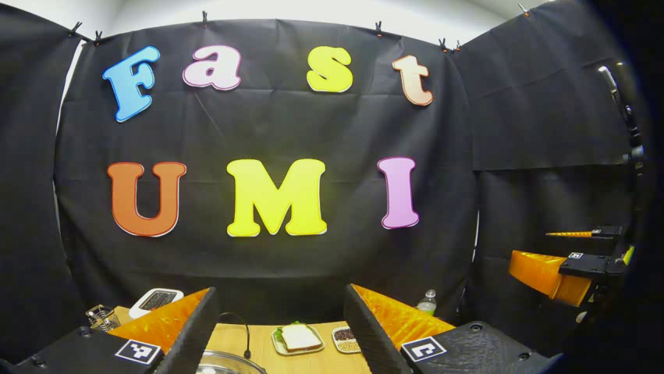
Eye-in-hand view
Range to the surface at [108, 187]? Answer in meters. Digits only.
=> 0.59
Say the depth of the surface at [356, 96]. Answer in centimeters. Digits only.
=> 92
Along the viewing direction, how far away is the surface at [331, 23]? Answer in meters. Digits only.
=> 0.90
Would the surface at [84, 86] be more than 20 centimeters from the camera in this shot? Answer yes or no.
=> yes
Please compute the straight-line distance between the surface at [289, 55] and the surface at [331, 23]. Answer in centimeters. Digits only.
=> 30
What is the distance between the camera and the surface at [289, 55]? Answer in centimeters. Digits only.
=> 85
